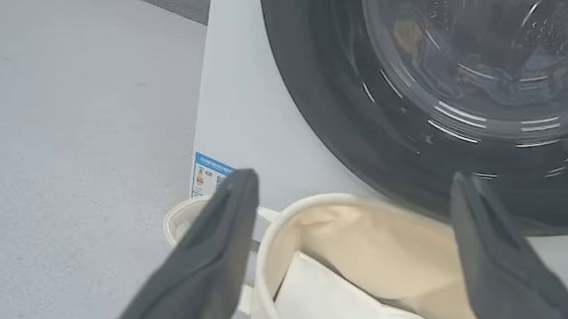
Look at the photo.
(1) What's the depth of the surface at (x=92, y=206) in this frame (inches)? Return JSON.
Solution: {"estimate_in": 31.8}
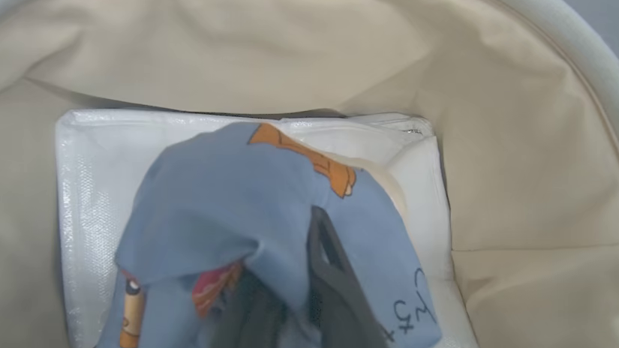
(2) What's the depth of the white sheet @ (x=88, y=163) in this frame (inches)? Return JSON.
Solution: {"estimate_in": 9.0}
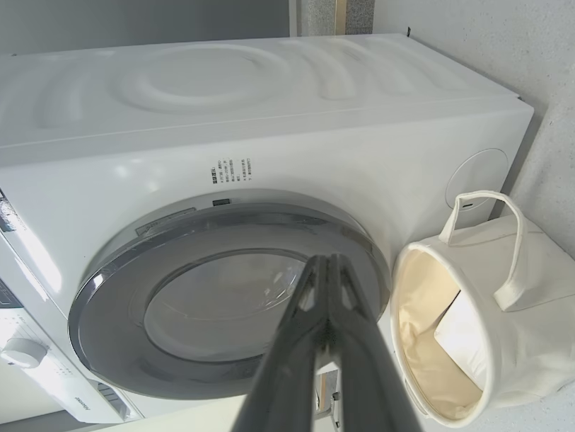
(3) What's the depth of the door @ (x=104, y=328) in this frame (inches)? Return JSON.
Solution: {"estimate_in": 19.0}
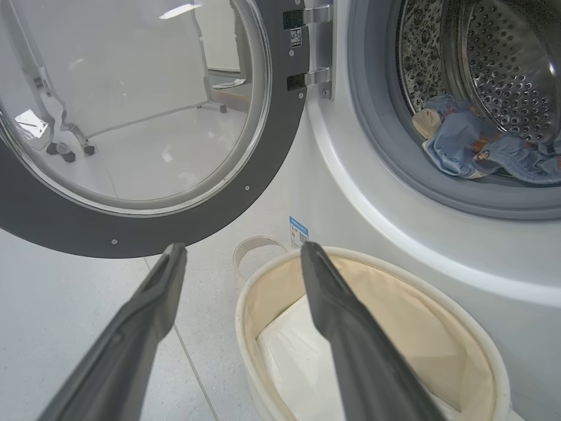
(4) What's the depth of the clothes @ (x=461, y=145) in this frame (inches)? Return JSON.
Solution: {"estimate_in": 15.5}
